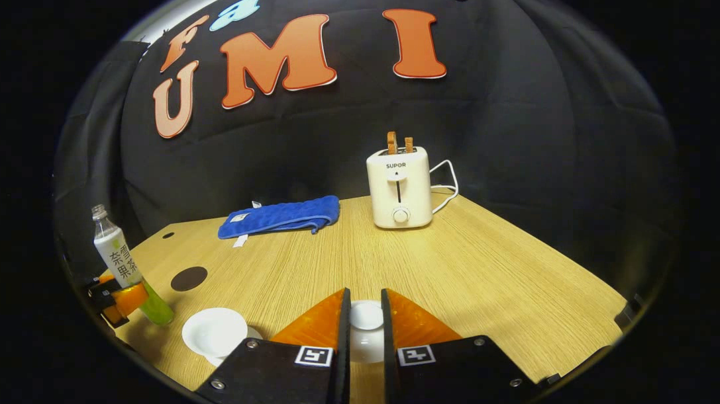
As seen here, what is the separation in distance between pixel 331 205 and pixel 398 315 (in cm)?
49.5

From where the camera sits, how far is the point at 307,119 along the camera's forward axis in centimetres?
54.6

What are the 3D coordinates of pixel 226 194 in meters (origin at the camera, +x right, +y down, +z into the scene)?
(-0.468, -0.027, 0.636)

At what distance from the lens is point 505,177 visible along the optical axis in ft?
1.79

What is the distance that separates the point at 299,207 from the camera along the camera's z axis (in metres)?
0.57

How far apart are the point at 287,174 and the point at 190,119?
0.44 meters

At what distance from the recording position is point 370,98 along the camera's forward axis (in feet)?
1.73

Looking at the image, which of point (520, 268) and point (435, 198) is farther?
point (435, 198)

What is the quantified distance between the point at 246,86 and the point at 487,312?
77.4cm

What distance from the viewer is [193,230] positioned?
1.870ft

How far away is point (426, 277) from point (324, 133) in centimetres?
49.6

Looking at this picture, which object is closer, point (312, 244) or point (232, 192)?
point (312, 244)

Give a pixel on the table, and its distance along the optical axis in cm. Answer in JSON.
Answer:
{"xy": [466, 272], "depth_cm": 24.9}

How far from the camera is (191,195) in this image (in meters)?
0.62

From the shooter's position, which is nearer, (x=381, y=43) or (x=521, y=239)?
(x=521, y=239)

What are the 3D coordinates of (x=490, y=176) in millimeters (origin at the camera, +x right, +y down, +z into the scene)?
(420, -93, 586)

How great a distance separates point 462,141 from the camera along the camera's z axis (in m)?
0.59

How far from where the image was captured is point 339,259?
34.8 centimetres
